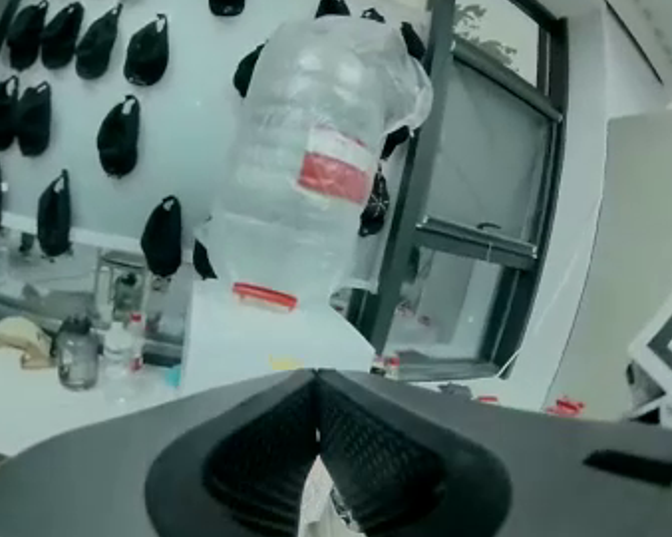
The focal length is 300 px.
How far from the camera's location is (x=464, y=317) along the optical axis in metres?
1.576

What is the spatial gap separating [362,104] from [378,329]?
918 mm

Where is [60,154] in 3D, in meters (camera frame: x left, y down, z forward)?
(0.927, -0.357, 0.725)

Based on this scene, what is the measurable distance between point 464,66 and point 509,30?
1.984ft

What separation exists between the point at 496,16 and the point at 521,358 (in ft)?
6.103

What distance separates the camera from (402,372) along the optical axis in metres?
1.374

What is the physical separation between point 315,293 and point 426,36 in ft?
4.004

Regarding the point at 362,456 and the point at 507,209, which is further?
the point at 507,209

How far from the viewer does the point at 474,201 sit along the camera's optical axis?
128.4 centimetres

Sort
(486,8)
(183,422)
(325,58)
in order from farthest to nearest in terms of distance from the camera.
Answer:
(486,8) > (325,58) > (183,422)

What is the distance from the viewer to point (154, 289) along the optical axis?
1.067 meters

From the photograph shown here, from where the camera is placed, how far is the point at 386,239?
118.6 cm

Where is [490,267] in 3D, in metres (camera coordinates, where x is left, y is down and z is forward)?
(-0.834, 0.010, 1.560)

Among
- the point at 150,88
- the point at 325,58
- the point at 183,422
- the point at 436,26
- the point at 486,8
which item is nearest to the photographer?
the point at 183,422

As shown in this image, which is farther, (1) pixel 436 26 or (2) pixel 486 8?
(2) pixel 486 8

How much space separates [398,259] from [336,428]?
1076mm

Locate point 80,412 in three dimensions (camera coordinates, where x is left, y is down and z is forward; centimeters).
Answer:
(68.8, 42.9, 64.3)

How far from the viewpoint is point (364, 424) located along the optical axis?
0.296 feet

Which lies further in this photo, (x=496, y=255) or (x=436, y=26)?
(x=496, y=255)

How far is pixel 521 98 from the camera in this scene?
1245 mm

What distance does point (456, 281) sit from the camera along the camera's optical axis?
1.482 metres

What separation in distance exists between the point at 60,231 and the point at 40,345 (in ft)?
1.218

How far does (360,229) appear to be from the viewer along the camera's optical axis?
3.749 ft
